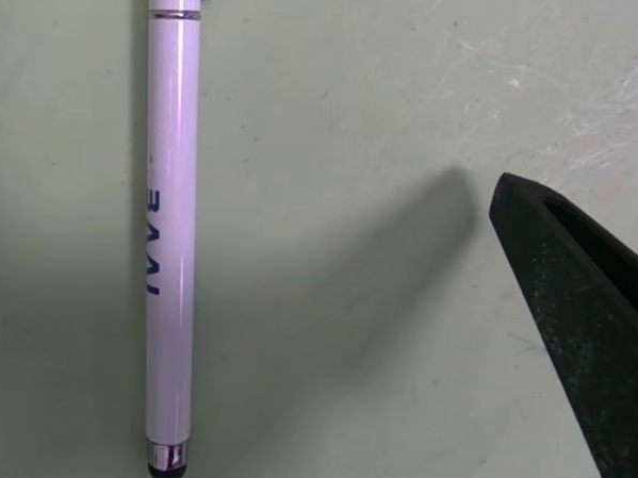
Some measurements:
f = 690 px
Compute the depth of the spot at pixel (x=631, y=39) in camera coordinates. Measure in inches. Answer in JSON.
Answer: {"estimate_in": 5.6}
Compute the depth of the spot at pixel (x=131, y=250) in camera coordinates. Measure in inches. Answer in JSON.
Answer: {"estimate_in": 5.2}
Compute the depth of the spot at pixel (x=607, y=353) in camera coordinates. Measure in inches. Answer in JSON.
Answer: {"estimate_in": 3.8}
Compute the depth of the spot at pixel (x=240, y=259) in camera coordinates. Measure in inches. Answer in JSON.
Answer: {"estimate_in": 5.4}
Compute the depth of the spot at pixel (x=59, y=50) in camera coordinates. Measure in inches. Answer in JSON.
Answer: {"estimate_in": 4.7}
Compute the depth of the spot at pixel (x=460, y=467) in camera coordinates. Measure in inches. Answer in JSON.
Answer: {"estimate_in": 6.2}
